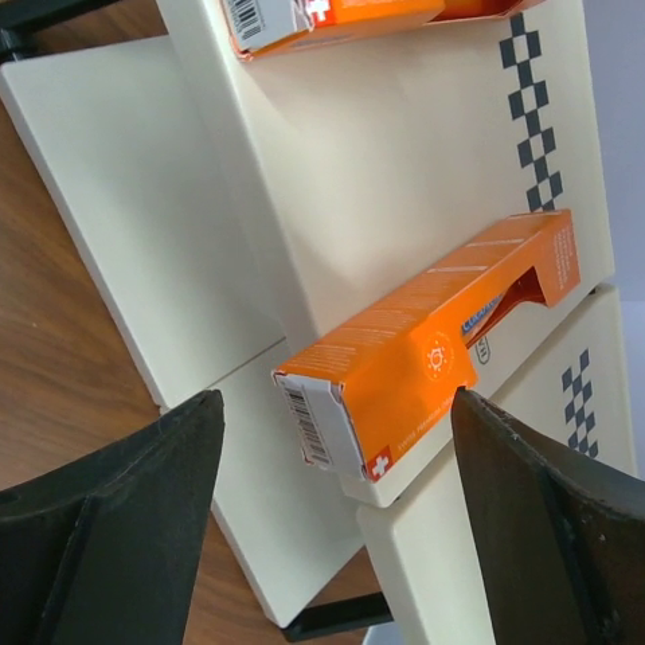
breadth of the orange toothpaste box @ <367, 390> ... 4.5 centimeters
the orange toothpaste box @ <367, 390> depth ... 15.7 centimeters
